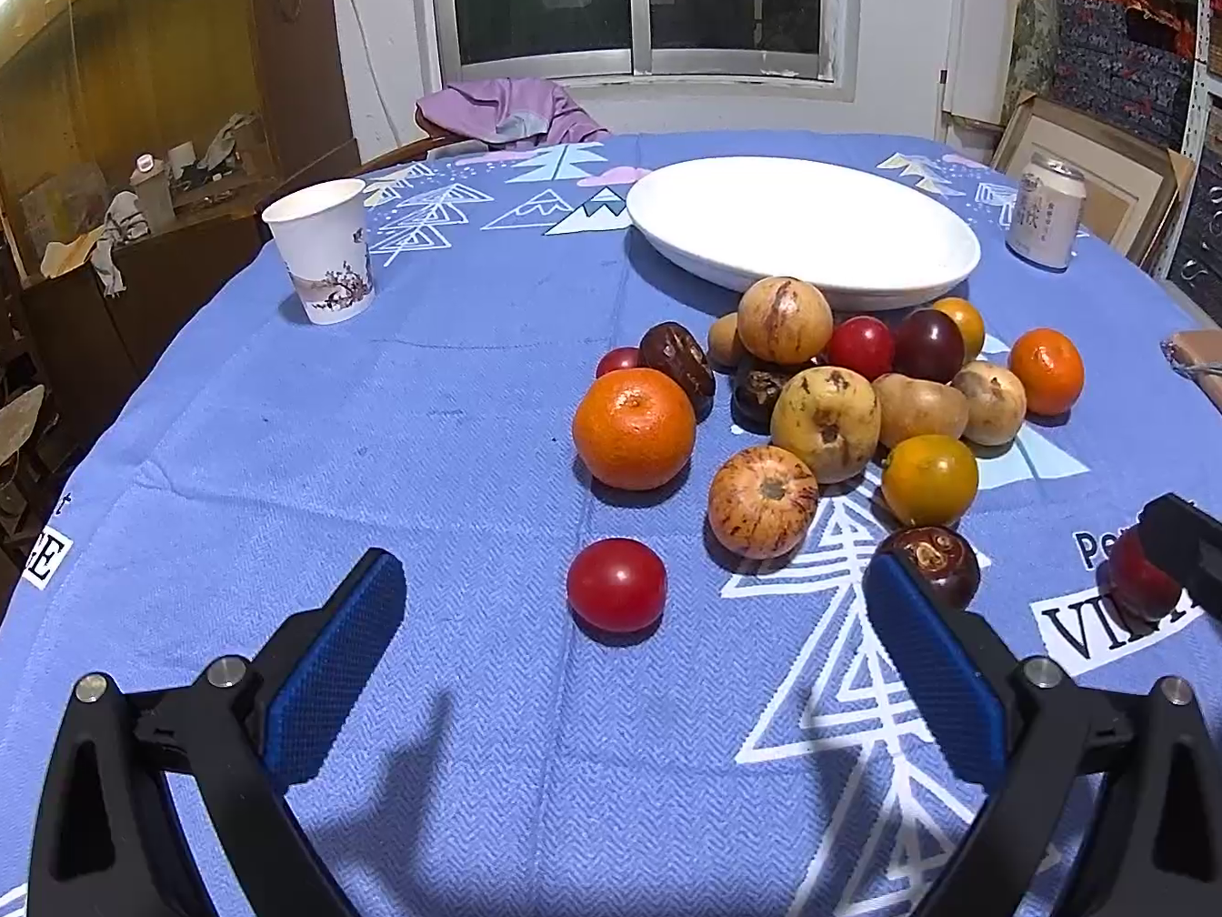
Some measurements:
(1) Which way could the paper cup at pixel (315, 224) slide in the image and risk hitting the small red tomato at pixel (614, 580), left or right?
Solution: right
(2) A curtain drawn across the picture starting from the left side would cover which first, the small red tomato at pixel (614, 580) or the dark brown fruit at pixel (942, 556)?
Solution: the small red tomato
(3) Subtracting the camera distance of the dark brown fruit at pixel (942, 556) from that of the paper cup at pixel (315, 224), is the result positive or negative?
Solution: positive
(4) A cursor meant for the paper cup at pixel (315, 224) was placed on the dark brown fruit at pixel (942, 556) by mistake. Which direction, as seen in this photo, corrects it: left or right?
Solution: left
(5) When rendering a z-buffer whose values increase with distance from the camera, which has the larger value, the paper cup at pixel (315, 224) or the small red tomato at pixel (614, 580)?
Solution: the paper cup
